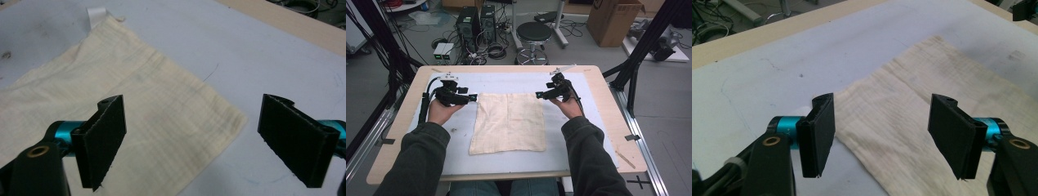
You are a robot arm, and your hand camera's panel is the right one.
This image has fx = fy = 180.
As the crow flies, the cloth near [904, 106] to the surface at [871, 78] is 66 mm.
The cloth near [904, 106] has a depth from the camera of 251 mm.
A straight line from the surface at [1004, 85] to the surface at [840, 145] would be 313 mm long.
The surface at [840, 145] sits 204 mm from the camera.
